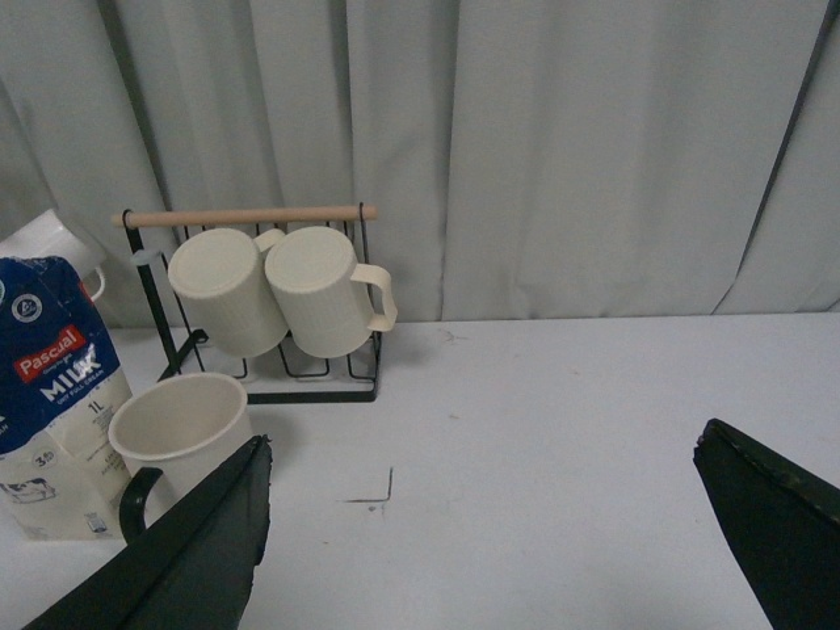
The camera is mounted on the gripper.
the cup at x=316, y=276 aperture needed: 0.087 metres
